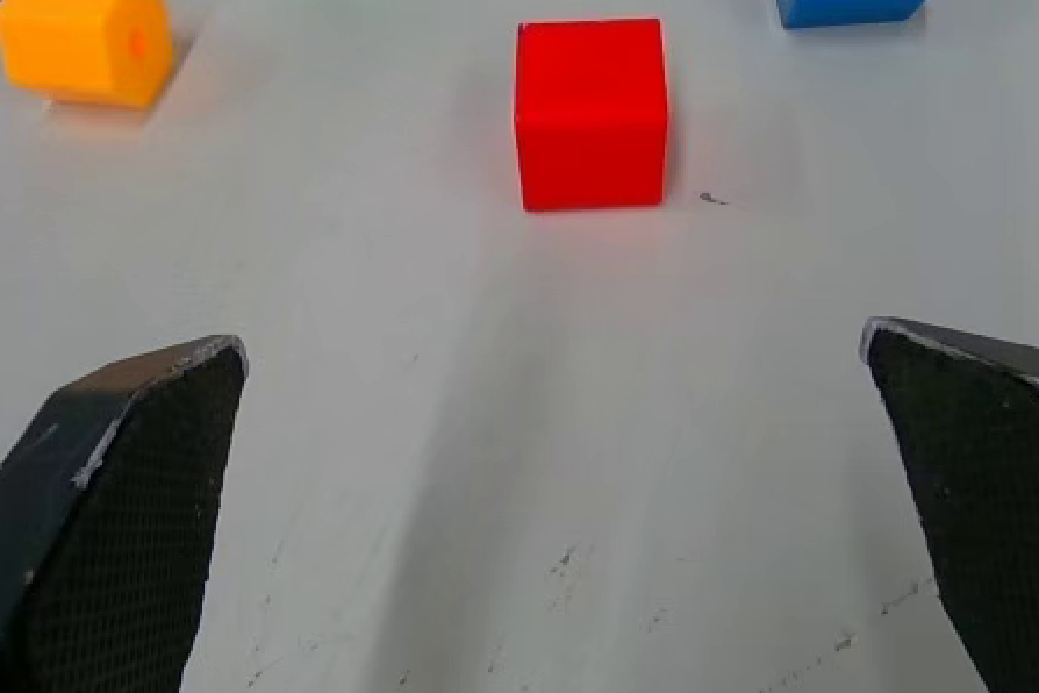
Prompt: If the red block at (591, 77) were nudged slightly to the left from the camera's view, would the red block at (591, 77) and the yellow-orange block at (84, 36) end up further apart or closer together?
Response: closer together

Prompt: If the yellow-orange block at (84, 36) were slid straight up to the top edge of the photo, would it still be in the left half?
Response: yes

